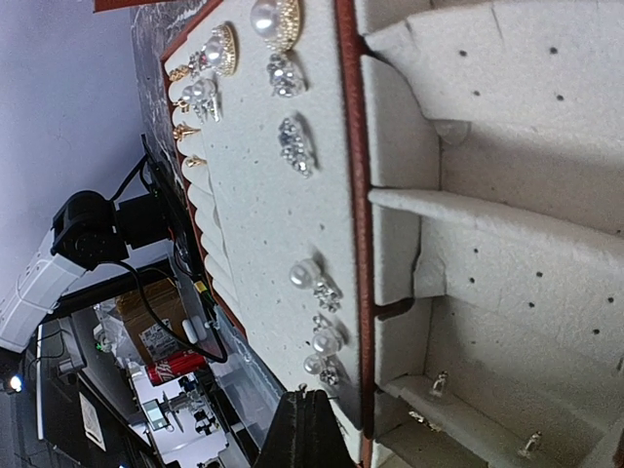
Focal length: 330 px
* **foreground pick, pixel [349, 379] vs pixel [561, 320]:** pixel [561, 320]
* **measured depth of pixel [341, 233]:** 6.6cm
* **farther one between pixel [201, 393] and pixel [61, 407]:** pixel [201, 393]
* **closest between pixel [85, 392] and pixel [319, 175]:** pixel [319, 175]
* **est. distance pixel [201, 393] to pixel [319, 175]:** 340.8cm
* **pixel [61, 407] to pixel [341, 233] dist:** 80.0cm
